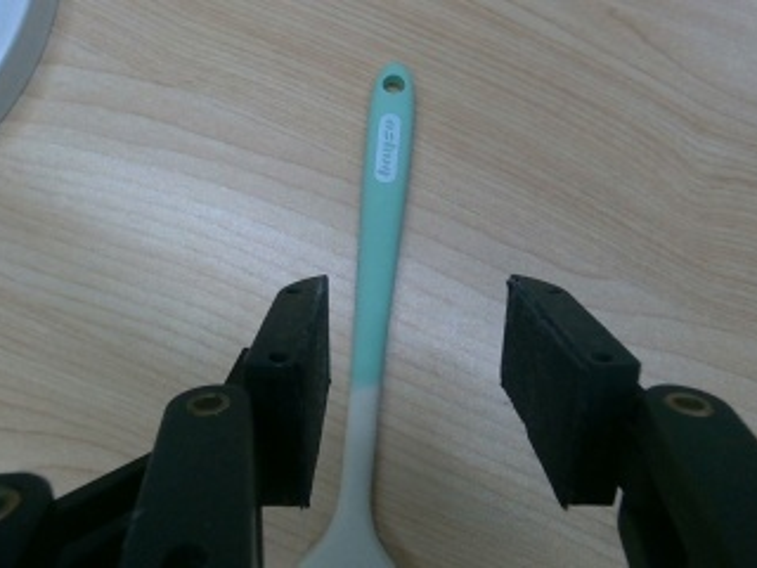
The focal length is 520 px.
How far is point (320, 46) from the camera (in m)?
0.18
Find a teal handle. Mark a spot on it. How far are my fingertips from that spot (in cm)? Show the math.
Where the fingertips would meet: pixel (415, 313), depth ≈ 11.2 cm
Teal handle: pixel (391, 102), depth ≈ 17.1 cm
Forward = object depth - fingertip depth = 17.1 - 11.2 = 5.9 cm
Right of the fingertips ≈ -0.3 cm
Down from the fingertips ≈ -6.7 cm
Distance = √(forward² + right² + down²) = √(5.9² + (-0.3)² + (-6.7)²) = 8.9 cm
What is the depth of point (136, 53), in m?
0.18
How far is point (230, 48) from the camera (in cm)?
18.3
